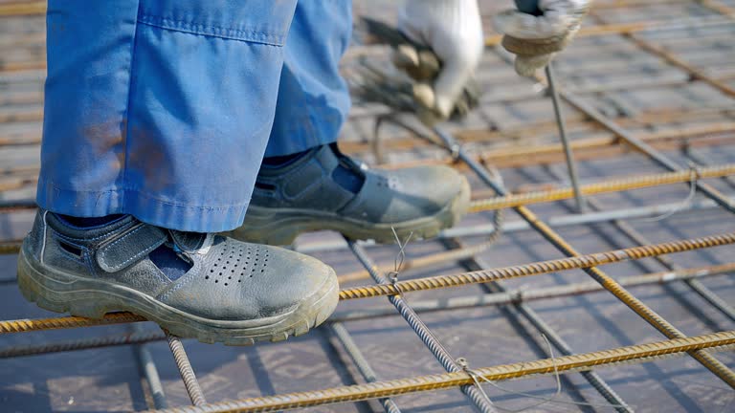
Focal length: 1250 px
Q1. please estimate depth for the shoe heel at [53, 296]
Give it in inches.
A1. 44.6 inches

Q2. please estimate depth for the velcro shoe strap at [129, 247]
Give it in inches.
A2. 43.9 inches

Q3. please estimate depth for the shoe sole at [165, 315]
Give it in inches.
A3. 44.7 inches

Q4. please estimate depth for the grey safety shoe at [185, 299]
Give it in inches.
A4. 44.5 inches

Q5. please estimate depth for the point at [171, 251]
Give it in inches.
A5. 44.6 inches

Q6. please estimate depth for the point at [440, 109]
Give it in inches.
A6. 55.8 inches

